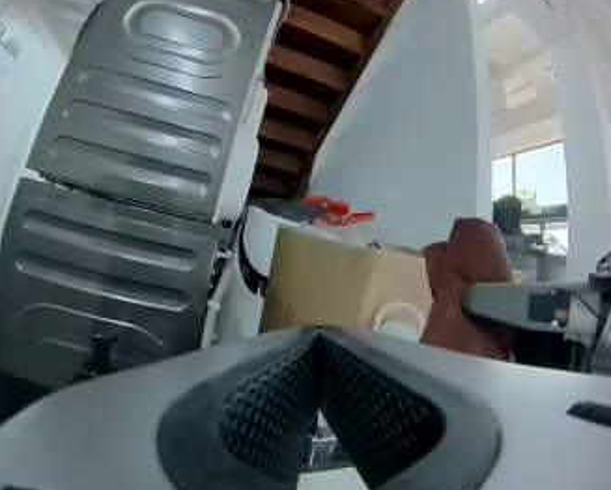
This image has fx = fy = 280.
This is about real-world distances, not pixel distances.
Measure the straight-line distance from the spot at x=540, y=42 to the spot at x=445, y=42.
35.6 inches
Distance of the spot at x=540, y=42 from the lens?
46.5 inches
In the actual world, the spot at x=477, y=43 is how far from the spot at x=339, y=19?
34.7 inches
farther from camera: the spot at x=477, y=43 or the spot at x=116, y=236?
the spot at x=477, y=43
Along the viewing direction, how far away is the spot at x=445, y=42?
41.5 inches
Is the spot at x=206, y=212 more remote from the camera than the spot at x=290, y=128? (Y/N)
N
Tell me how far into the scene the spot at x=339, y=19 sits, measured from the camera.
53.6 inches
